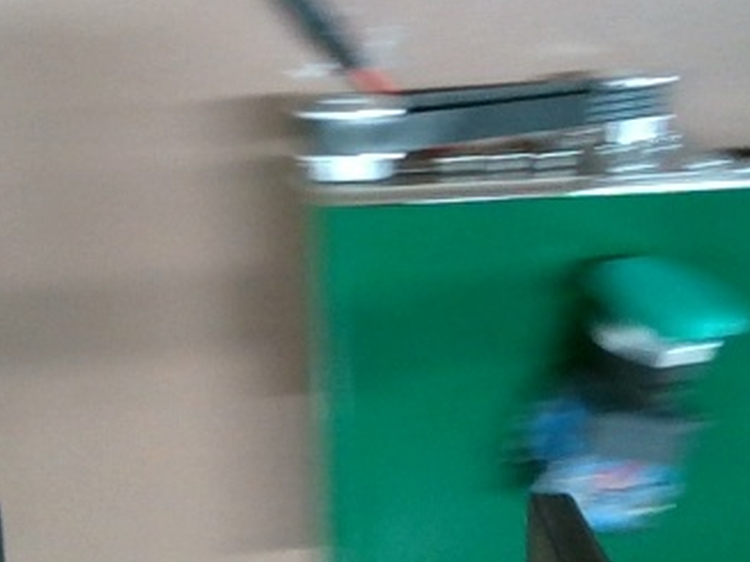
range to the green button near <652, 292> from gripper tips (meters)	0.143
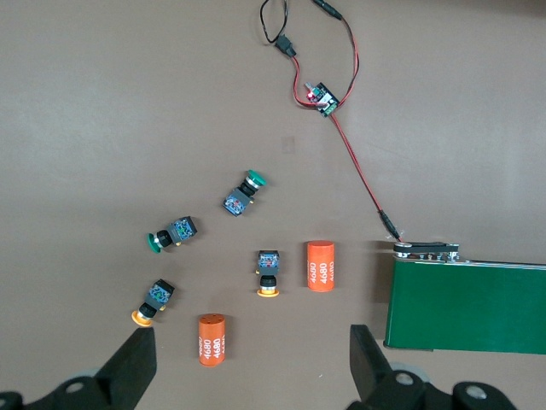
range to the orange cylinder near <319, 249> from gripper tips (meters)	0.404
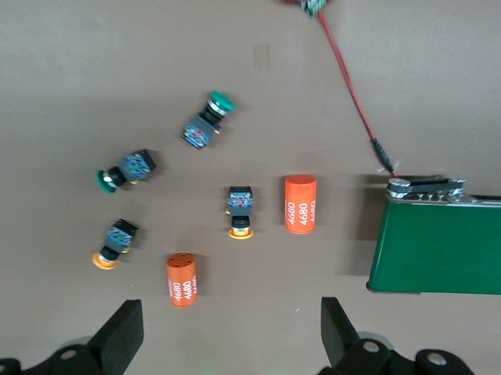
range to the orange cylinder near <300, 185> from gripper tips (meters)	0.289
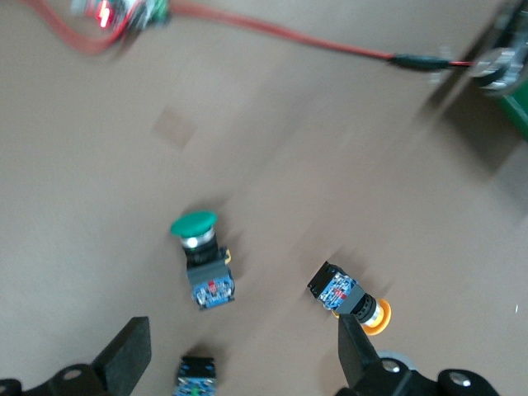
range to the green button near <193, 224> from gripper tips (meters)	0.115
